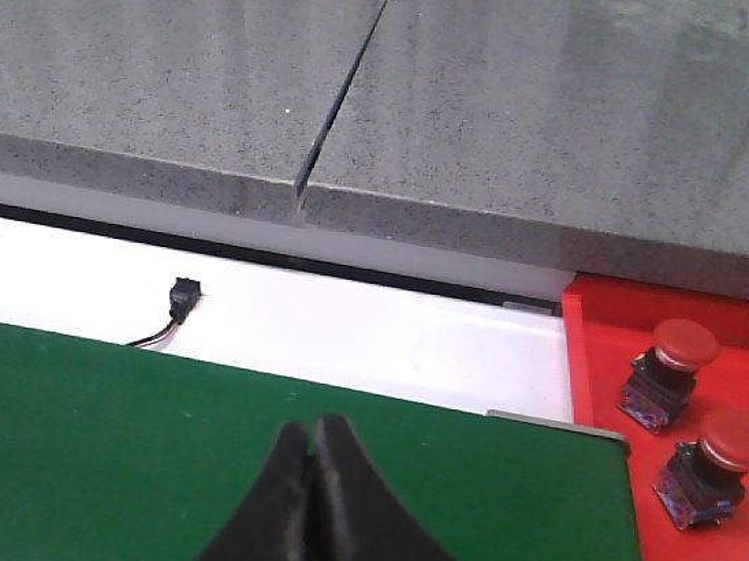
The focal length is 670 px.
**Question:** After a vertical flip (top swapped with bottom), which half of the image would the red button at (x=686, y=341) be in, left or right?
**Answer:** right

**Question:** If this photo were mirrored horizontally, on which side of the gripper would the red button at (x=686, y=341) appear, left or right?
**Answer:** left

